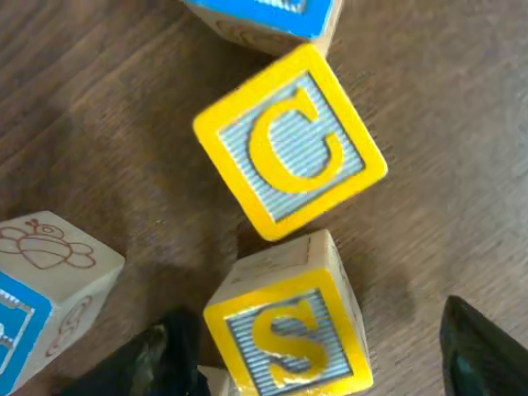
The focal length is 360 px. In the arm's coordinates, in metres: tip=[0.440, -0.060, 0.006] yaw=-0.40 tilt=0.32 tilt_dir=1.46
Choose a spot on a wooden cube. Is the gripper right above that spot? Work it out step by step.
Wooden cube: at (36, 271)
Spot straight below the gripper: (303, 325)
Offset right in the image: about -0.066 m
Offset up in the image: about 0.015 m
Image right, in the arm's axes = (cos(yaw), sin(yaw)) = (cos(-0.40), sin(-0.40)) = (0.921, -0.389)
Image up, in the arm's axes = (-sin(yaw), cos(yaw)) = (0.389, 0.921)
Move = offset right * image right + offset up * image up = -0.066 * (0.921, -0.389) + 0.015 * (0.389, 0.921) = (-0.055, 0.039) m
New position = tip + move = (0.440, -0.060) + (-0.055, 0.039) = (0.385, -0.021) m
Length of the move = sqrt((-0.055)^2 + 0.039^2) = 0.067 m
Lined up (within 0.02 m)? 0.067 >= 0.02, so no
